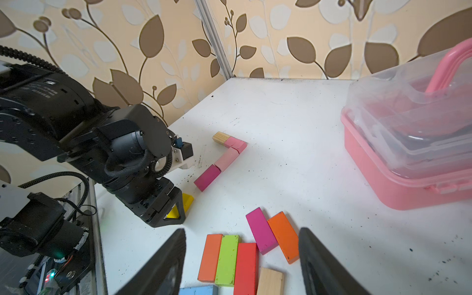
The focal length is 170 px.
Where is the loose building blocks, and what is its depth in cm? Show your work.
Pixel: (246, 266)
Opposite edges: (235, 268), (258, 269)
Apparent size = √((258 - 235)² + (269 - 268)²) = 23 px
Actual size ≈ 3.2 cm
Depth = focal length × actual size / apparent size = 170 × 3.2 / 23 = 23.7 cm
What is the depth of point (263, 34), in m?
0.605
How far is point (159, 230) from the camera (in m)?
0.350
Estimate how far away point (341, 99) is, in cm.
43.1
